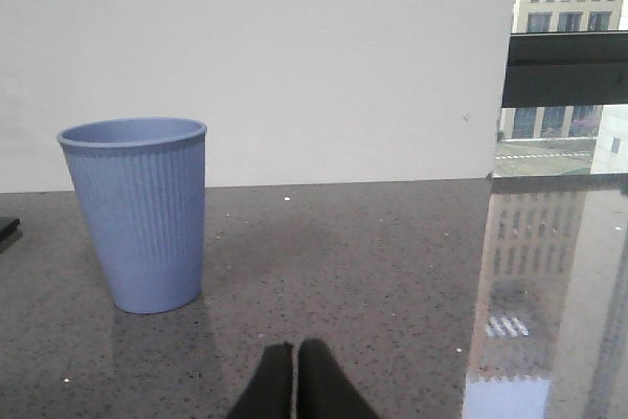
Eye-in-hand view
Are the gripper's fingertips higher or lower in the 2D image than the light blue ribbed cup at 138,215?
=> lower
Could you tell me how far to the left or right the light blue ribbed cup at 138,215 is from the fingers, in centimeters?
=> 9cm left
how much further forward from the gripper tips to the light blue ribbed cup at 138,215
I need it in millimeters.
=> about 171mm
